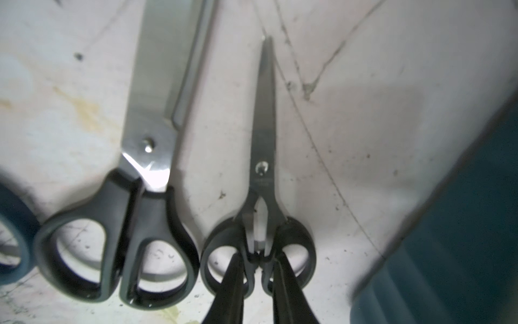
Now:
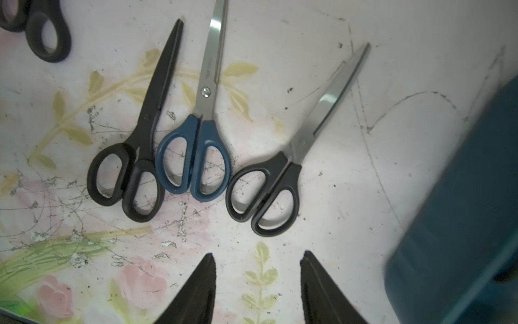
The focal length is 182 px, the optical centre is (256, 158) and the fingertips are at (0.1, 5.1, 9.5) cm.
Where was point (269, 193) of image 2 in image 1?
[121, 255]
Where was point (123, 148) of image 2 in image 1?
out of view
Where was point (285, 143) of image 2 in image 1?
[116, 156]
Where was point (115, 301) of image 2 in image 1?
out of view
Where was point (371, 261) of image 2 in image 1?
[332, 292]
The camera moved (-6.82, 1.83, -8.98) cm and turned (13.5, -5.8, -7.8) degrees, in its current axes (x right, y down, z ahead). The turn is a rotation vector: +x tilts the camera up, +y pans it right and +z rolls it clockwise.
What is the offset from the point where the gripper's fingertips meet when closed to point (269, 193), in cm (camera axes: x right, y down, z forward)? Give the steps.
In image 1: (121, 255)
Lens distortion: small
Corrected for the turn = (121, 255) rotated by (-13.5, 5.8, 7.8) degrees = (115, 287)
Parallax in x = 115 - 269 = -154 px
Pixels from centre = 115 - 256 = -141 px
Depth = (focal length × move right - pixels from centre × move ahead) / parallax = (182 × (-6.82) - (-141) × (-8.98)) / (-154) = (-1241.24 - 1266.18) / (-154) = -2507.42 / (-154) = 16.3 cm
Right of the camera ≈ 1.2 cm
Down from the camera ≈ 2.9 cm
From the fingertips = (right, down, depth) - fingertips = (1.2, 2.9, 16.3) - (0.1, 5.1, 9.5) = (1.1, -2.2, 6.8) cm
Between the fingers? no
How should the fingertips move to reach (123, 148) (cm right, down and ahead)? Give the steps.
In image 1: out of view, so can't triangulate
Depth by eye ≈ 16.6 cm
Right of the camera = (x - centre x) × depth / focal length = (123 - 256) × 16.6 / 182 = -12.1 cm
Down from the camera = (y - centre y) × depth / focal length = (148 - 158) × 16.6 / 182 = -0.9 cm
From the fingertips = (right, down, depth) - fingertips = (-12.1, -0.9, 16.6) - (0.1, 5.1, 9.5) = (-12.2, -6.0, 7.1) cm
Between the fingers? no
